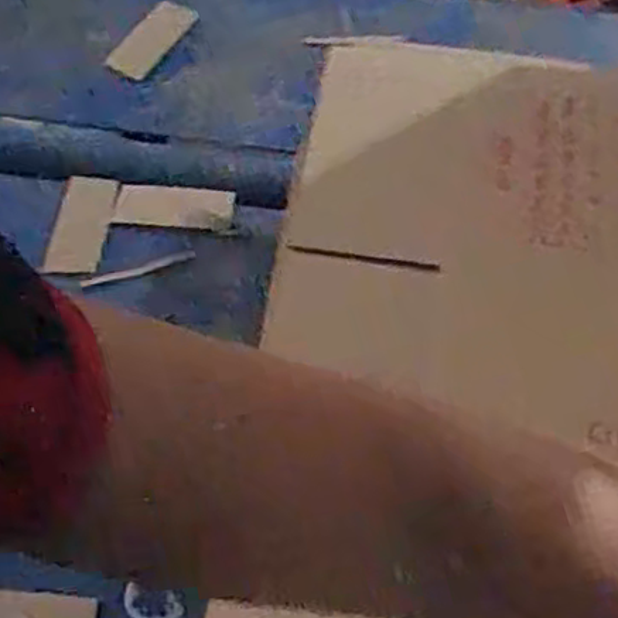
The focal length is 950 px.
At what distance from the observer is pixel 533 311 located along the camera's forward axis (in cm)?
50.1

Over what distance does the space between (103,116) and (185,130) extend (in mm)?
66

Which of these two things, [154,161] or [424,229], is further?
[154,161]

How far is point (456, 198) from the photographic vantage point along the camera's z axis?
1.670 feet

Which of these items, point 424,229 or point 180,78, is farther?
point 180,78

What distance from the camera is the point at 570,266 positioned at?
1.640 ft

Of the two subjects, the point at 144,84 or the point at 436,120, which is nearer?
the point at 436,120

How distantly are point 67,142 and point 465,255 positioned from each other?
1.166 feet

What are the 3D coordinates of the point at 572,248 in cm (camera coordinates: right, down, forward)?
(13.5, -3.2, 49.9)

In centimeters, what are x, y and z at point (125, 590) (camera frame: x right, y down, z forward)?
(-10.5, 16.0, 54.1)

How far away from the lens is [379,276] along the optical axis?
19.61 inches

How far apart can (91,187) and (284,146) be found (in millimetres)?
145

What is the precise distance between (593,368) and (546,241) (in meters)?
0.070

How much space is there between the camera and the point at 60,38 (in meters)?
0.750

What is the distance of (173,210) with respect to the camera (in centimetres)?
67.7

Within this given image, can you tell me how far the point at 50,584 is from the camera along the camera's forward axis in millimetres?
536

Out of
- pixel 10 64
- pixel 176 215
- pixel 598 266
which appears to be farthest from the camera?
pixel 10 64

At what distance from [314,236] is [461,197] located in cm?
8.1

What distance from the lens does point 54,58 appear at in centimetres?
74.5

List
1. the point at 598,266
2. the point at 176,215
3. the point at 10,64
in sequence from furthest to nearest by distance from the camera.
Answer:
the point at 10,64 > the point at 176,215 > the point at 598,266

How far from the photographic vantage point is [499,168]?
0.515 metres

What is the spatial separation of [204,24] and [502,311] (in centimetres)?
39.7

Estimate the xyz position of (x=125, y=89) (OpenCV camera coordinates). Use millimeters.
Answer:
(-144, -172, 737)
